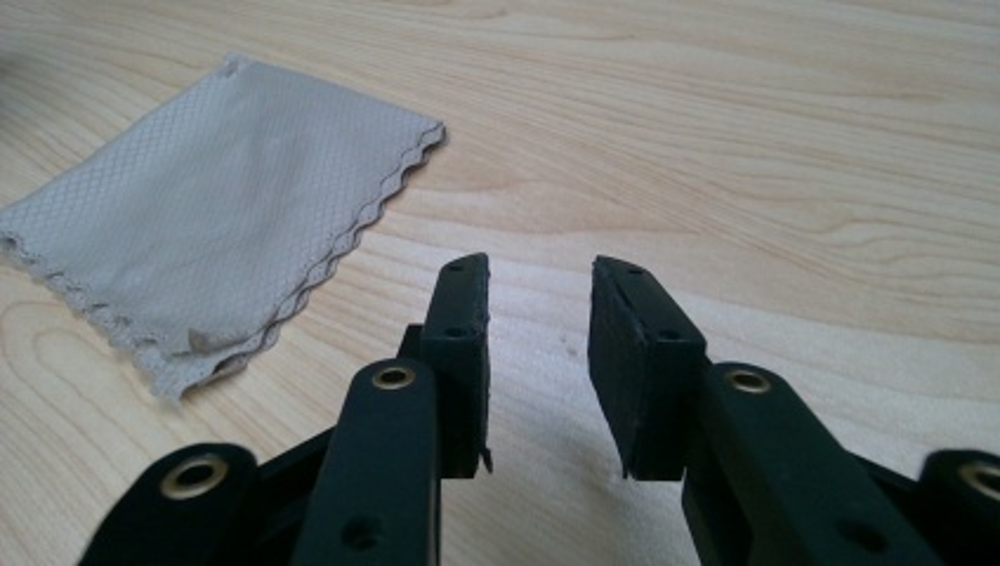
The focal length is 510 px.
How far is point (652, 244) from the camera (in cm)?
15.6
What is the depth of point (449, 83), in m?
0.219
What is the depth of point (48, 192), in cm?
19.2
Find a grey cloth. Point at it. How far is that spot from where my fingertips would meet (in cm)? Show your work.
Where the fingertips would meet: at (539, 312), depth ≈ 11.2 cm
Grey cloth: at (185, 234), depth ≈ 18.2 cm
Ahead = object depth - fingertip depth = 18.2 - 11.2 = 7.0 cm
Right of the fingertips ≈ -12.1 cm
Down from the fingertips ≈ -2.4 cm
Distance = sqrt(ahead^2 + right^2 + down^2) = sqrt(7.0^2 + (-12.1)^2 + (-2.4)^2) = 14.2 cm
